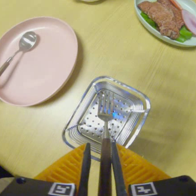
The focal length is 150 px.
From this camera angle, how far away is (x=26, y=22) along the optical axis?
0.846ft

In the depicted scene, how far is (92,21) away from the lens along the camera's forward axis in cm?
28.4

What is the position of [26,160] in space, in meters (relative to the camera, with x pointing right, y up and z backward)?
(-0.158, -0.158, -0.266)

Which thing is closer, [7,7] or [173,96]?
[173,96]

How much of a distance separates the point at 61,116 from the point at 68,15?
265 millimetres

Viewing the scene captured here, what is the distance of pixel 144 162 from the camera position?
103 millimetres

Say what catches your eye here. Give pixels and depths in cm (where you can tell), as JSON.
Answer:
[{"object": "spoon", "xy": [9, 62], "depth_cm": 26.1}, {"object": "pink plate", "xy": [35, 61], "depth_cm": 27.7}, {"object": "fork", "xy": [105, 145]}, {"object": "wire holder", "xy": [121, 118]}, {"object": "orange mat", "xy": [66, 169], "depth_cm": 9.6}]

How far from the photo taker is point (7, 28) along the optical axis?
301 mm

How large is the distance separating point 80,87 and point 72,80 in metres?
0.021

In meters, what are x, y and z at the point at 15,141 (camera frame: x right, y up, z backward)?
(-0.180, -0.112, -0.272)

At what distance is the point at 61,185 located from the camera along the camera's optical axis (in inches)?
2.78

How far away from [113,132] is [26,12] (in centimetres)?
41.0

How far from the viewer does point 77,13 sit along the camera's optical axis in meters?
0.289

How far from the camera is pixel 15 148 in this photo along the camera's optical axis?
270 millimetres

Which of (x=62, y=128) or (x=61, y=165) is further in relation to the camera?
(x=62, y=128)

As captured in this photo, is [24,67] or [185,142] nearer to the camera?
[185,142]

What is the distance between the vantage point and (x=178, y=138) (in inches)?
9.71

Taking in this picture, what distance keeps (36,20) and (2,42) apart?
98 mm
